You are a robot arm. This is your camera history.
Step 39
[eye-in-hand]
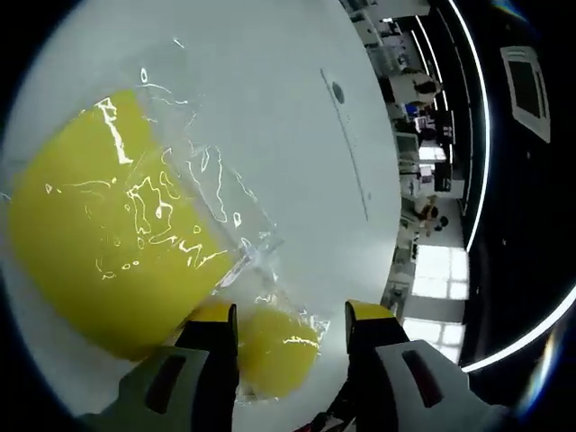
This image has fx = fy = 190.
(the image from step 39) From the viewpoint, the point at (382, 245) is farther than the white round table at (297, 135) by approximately 33.2 centimetres.
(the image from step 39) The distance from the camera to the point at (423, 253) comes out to 438.0 centimetres.
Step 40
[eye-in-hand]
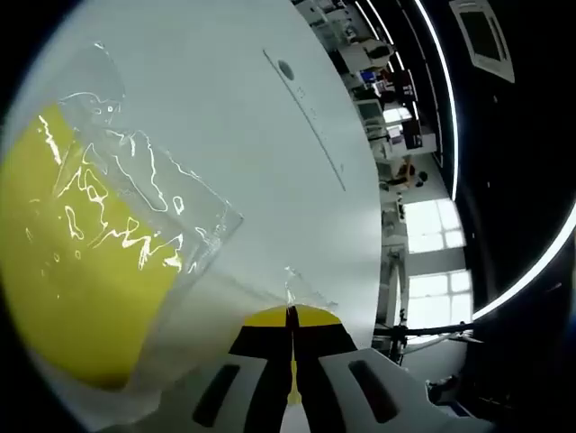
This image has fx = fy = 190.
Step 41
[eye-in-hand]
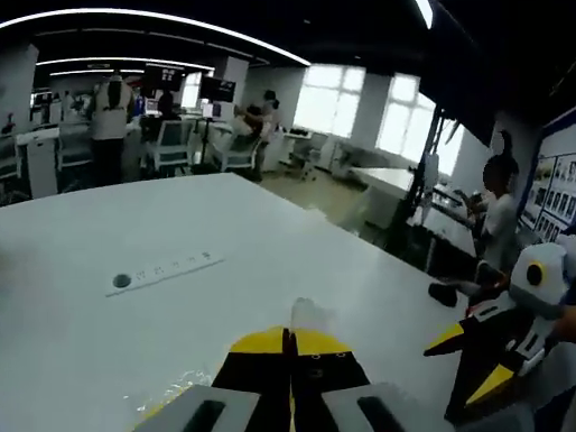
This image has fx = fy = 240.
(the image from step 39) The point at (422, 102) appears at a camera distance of 171.6 centimetres.
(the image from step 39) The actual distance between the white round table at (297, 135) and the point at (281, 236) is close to 9.6 centimetres.
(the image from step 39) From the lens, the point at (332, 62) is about 24.1 centimetres away.
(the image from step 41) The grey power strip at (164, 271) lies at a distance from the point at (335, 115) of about 533.2 centimetres.
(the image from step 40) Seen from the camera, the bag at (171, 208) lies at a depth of 9.2 centimetres.
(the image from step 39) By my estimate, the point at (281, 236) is 16.0 centimetres from the camera.
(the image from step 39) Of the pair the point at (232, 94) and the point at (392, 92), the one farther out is the point at (392, 92).
